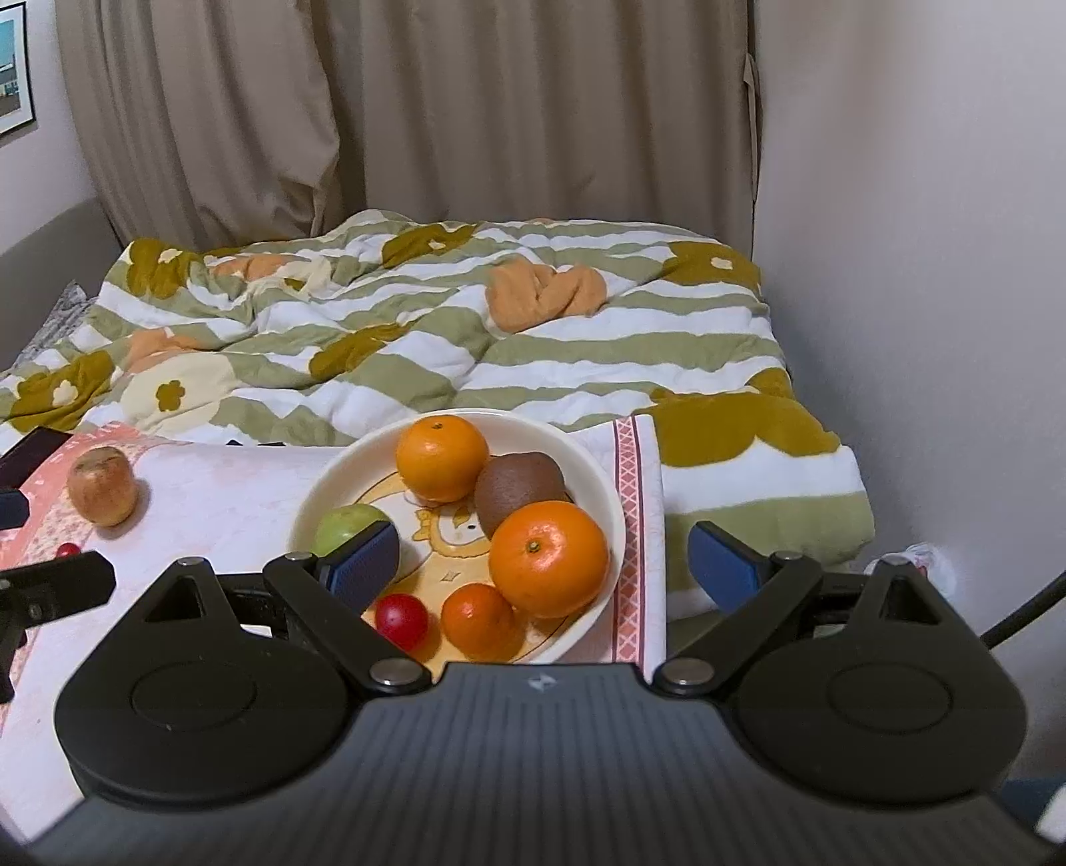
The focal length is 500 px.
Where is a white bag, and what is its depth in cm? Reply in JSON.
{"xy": [933, 567], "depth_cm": 46.4}
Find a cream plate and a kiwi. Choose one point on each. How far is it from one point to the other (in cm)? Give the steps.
Cream plate: pixel (586, 479), depth ≈ 29.4 cm
Kiwi: pixel (517, 485), depth ≈ 27.4 cm
Gap across the image ≈ 4.0 cm
Depth gap = 29.4 - 27.4 = 2.0 cm
Distance = √(gap across the image² + depth gap²) = √(4.0² + 2.0²) = 4.5 cm
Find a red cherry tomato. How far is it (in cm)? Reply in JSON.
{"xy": [400, 620], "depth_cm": 22.7}
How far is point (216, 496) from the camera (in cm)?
33.2
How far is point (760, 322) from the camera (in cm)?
75.8
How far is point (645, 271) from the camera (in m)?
0.91
